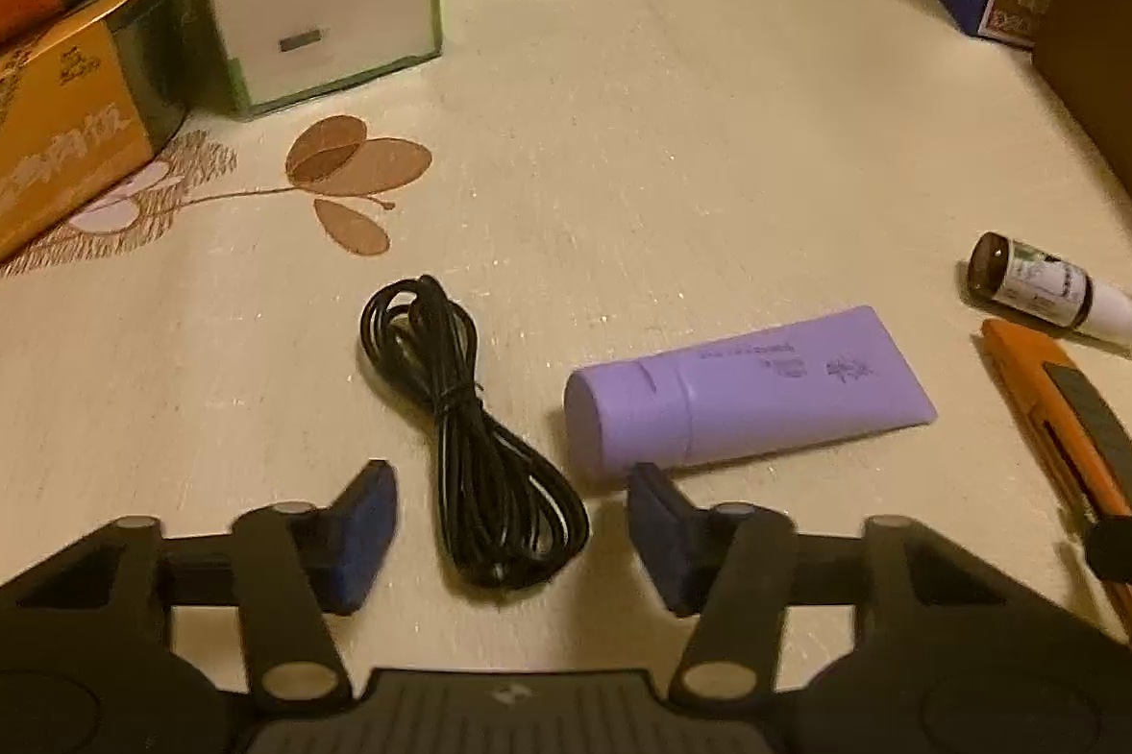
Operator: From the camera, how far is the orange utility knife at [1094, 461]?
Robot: 15.1cm
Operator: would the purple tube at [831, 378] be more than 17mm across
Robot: yes
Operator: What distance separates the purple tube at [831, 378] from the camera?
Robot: 18.0cm
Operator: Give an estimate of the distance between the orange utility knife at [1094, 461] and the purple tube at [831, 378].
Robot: 8.9cm
